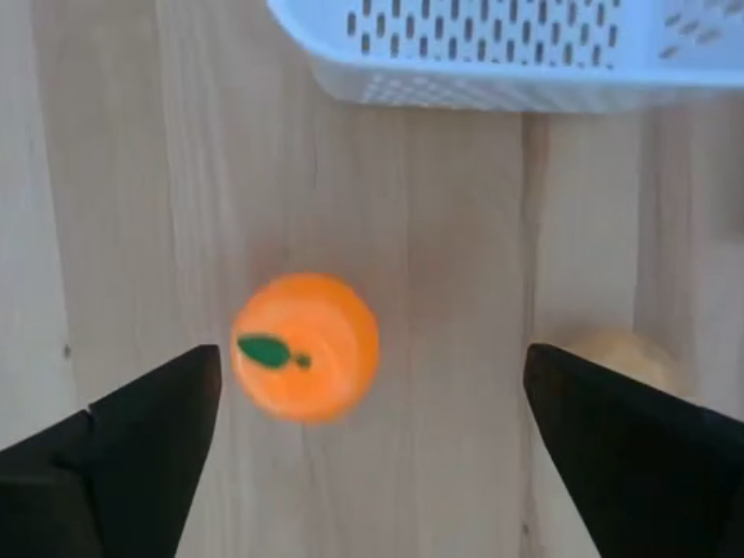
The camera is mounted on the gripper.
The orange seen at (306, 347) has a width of 50 mm.
